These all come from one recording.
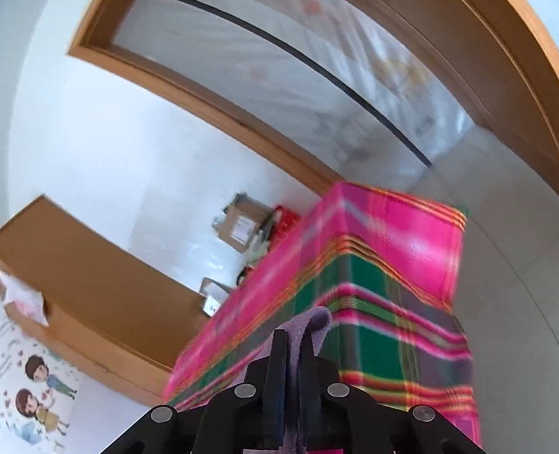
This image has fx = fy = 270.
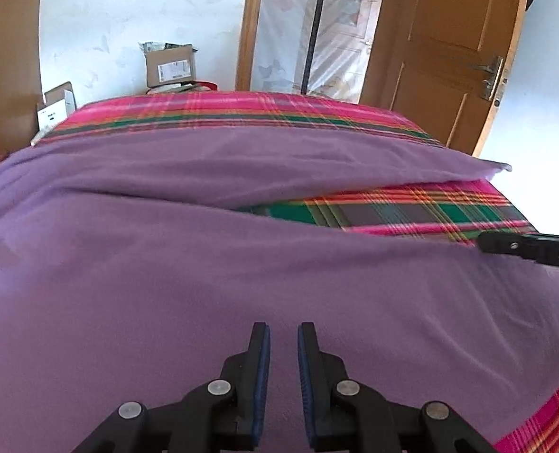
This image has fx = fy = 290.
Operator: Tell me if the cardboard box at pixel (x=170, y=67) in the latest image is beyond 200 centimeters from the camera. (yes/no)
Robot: No
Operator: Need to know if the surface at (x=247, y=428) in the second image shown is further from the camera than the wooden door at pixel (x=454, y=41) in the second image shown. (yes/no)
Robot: No
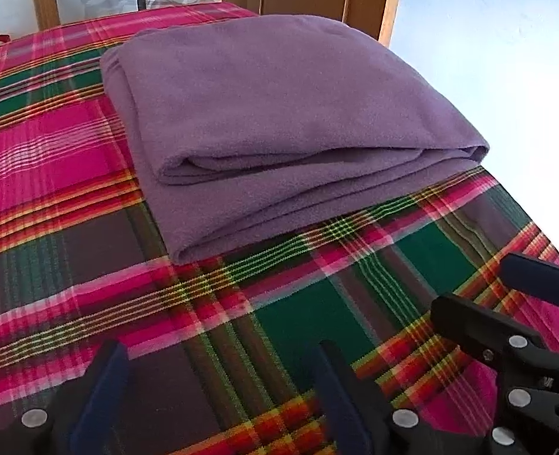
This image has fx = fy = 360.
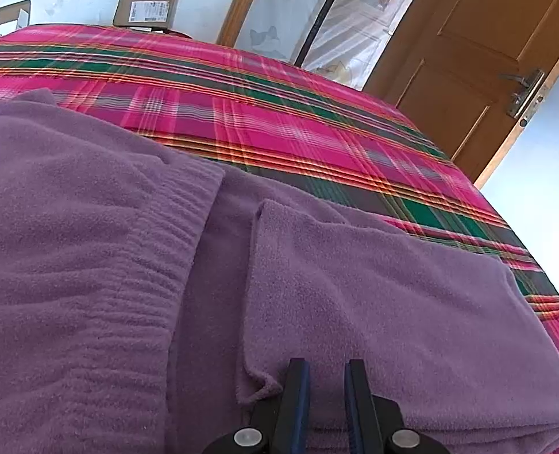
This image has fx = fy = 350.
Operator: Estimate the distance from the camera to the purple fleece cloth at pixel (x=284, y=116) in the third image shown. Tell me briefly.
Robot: Somewhere near 16.6 centimeters.
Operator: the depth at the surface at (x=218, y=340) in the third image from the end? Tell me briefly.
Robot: Roughly 14.2 centimeters from the viewpoint.
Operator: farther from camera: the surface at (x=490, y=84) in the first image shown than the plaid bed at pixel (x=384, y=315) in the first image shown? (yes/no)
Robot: Yes
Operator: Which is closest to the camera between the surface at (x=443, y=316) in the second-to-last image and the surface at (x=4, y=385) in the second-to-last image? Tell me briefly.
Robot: the surface at (x=4, y=385) in the second-to-last image
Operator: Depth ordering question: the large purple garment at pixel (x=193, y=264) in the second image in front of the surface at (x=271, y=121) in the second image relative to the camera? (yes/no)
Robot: Yes
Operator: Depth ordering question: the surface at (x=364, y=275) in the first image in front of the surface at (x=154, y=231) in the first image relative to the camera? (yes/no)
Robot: Yes
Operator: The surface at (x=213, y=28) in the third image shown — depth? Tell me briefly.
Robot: Somewhere near 22.4 centimeters.
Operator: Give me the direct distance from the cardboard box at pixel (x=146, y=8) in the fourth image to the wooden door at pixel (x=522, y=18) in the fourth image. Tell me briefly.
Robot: Just about 122.0 centimeters.
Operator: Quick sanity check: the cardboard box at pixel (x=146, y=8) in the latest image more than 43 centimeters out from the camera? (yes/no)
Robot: Yes
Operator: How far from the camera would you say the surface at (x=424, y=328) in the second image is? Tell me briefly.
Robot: That's 16.2 centimeters.
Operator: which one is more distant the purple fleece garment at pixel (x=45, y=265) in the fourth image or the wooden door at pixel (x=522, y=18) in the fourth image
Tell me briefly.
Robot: The wooden door, it's more distant.
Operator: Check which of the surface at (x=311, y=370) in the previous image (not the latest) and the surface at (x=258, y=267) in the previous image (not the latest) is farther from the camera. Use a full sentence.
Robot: The surface at (x=258, y=267) in the previous image (not the latest) lies farther out.
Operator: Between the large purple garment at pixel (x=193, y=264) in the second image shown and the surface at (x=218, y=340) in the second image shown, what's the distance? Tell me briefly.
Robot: The distance is about 5.4 centimeters.
